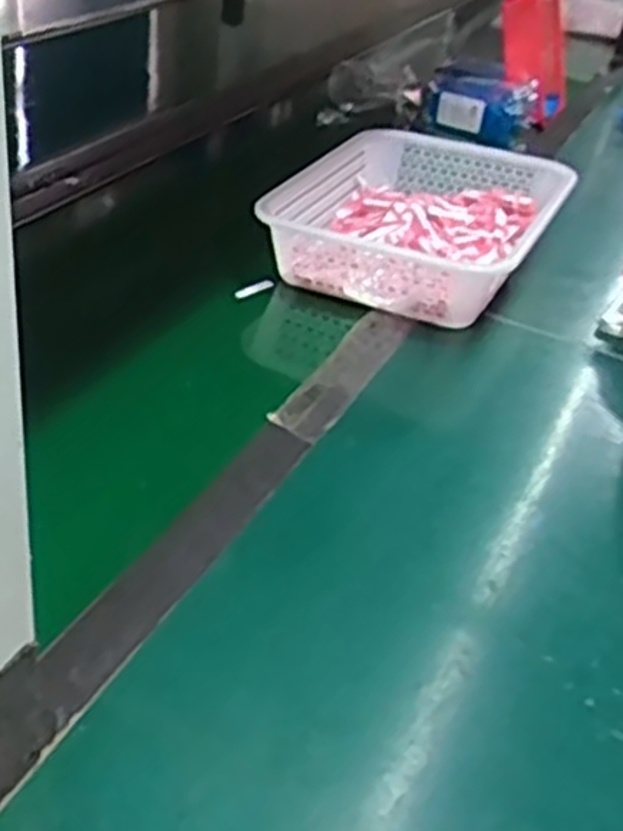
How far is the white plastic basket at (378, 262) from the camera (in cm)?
104.7
